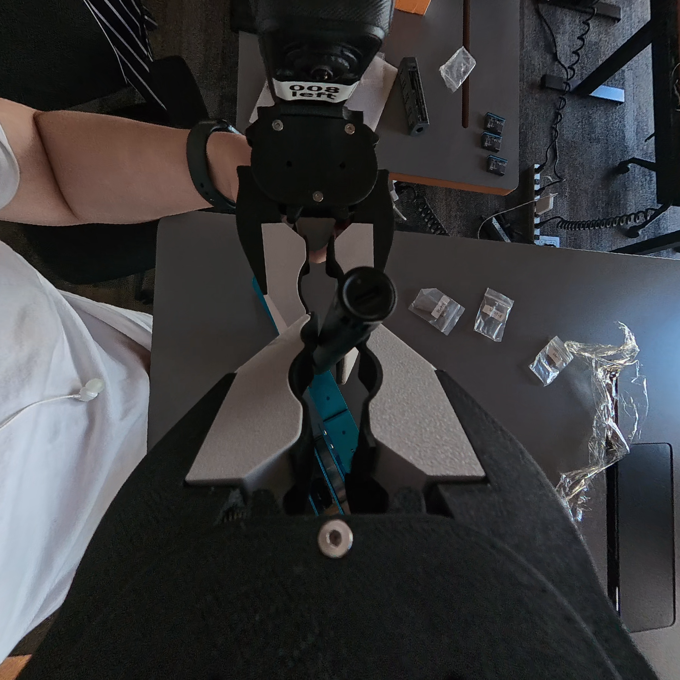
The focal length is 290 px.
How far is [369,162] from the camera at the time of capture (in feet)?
0.545

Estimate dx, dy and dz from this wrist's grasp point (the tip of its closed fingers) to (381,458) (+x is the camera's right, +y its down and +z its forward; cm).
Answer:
(1.2, 4.2, -8.3)

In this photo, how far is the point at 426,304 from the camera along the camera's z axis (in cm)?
35.4

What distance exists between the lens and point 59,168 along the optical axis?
0.243 meters

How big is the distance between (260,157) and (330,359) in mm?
118

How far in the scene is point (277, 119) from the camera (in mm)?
157

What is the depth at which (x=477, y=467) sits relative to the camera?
0.216 ft

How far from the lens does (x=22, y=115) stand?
0.227 metres

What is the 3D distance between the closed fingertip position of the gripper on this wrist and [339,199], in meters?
0.069

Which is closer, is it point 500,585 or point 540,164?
point 500,585

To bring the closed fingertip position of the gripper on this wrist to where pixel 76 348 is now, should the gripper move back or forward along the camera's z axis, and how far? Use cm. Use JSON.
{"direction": "forward", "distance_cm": 10.1}

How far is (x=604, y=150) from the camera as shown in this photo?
170.3cm

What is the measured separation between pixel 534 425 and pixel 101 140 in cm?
54.6

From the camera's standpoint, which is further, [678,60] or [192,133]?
[678,60]

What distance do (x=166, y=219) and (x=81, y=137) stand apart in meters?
0.084

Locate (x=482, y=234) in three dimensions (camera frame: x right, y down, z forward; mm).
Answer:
(766, -567, 1530)

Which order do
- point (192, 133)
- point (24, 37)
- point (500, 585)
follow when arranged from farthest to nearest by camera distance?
1. point (24, 37)
2. point (192, 133)
3. point (500, 585)

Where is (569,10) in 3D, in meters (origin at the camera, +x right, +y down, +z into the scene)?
(1.356, -1.950, 1.687)

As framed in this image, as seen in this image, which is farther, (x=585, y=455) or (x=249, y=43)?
(x=249, y=43)

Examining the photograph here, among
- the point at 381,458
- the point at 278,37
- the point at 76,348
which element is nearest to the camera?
the point at 381,458

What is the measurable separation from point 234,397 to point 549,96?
2438 millimetres

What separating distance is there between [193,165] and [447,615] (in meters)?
0.279

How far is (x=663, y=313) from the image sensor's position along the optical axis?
418 millimetres

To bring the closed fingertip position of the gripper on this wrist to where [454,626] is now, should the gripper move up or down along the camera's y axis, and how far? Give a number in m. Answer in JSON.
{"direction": "down", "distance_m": 0.054}

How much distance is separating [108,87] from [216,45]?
884mm

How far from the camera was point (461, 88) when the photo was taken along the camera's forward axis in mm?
771

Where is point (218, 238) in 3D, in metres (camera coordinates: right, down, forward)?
(-0.134, -0.112, 0.315)
